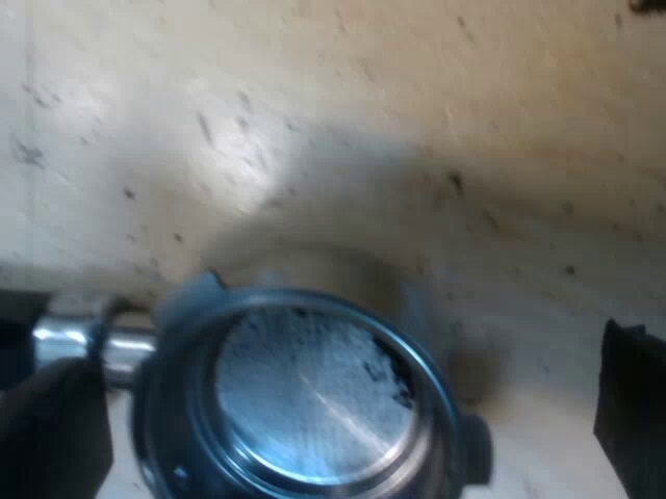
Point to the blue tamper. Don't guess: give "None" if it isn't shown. None
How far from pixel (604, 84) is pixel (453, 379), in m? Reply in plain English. The estimated distance from pixel (604, 84) to pixel (453, 379) is 0.069 m.
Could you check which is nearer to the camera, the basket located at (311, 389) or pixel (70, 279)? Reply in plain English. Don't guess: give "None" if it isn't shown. Of the basket located at (311, 389) and pixel (70, 279), the one in front from the camera's view is the basket located at (311, 389).
